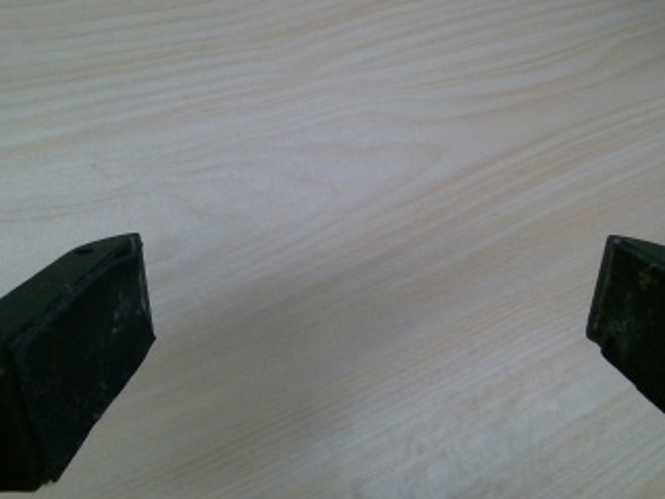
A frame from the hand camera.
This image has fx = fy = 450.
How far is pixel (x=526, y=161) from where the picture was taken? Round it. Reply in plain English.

The range from the camera to pixel (x=526, y=161) is 22cm.

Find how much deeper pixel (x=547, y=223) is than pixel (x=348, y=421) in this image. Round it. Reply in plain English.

The additional distance from the camera to pixel (x=547, y=223), beyond pixel (x=348, y=421), is 4cm.

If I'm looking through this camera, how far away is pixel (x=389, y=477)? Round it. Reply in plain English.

In camera coordinates, pixel (x=389, y=477) has a depth of 17cm.

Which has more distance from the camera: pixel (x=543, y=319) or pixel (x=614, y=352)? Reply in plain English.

Of pixel (x=614, y=352) and pixel (x=543, y=319), the one sitting further away is pixel (x=543, y=319).

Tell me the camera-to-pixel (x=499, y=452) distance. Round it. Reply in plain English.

Pixel (x=499, y=452) has a depth from the camera of 18cm.

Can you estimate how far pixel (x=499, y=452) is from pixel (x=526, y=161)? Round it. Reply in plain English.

A string stretched from pixel (x=526, y=161) to pixel (x=499, y=452) would measure 14cm.

